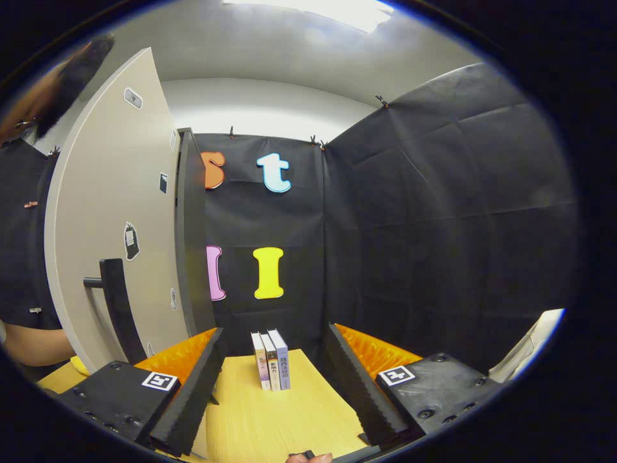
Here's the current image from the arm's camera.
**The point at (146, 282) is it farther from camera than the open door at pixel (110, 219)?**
Yes

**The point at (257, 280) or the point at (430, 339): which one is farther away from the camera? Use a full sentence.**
Of the point at (257, 280) and the point at (430, 339), the one farther from the camera is the point at (257, 280).

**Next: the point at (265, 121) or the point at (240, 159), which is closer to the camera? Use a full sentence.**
Between the point at (265, 121) and the point at (240, 159), the one that comes first in depth is the point at (240, 159).

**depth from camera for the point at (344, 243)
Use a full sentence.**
The distance from the camera to the point at (344, 243) is 109.3cm.

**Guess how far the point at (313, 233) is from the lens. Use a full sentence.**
The point at (313, 233) has a depth from the camera of 120.9cm.

